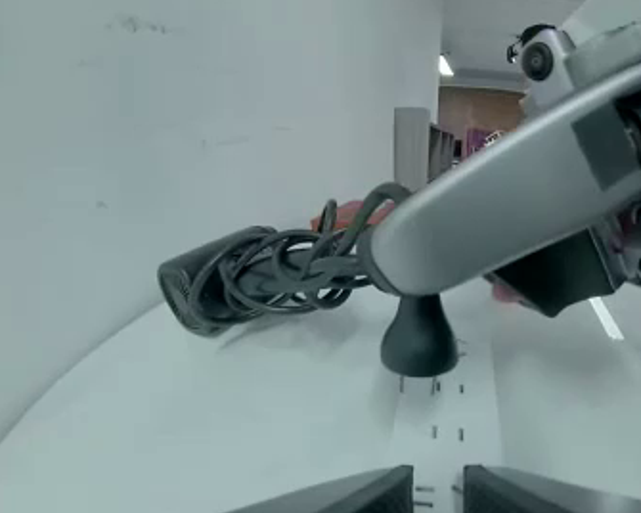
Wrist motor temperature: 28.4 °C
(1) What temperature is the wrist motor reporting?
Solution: 28.4 °C
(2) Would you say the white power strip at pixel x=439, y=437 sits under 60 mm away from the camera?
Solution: Nope
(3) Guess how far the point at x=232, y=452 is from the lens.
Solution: 153 mm
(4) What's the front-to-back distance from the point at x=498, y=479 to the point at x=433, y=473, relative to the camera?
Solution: 30 mm
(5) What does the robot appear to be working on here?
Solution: Possibly plugging in a corded device
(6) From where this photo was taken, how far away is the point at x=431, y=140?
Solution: 1116 mm
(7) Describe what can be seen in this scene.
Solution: A dark cylindrical device wrapped in a tangled black cord lies on a white surface, beside a large grey rounded arm-like part that crosses the view. A black bell-shaped piece hangs above a white strip with small dark slots. Two dark gripper fingers show at the bottom edge, and part of a room is visible in the background.
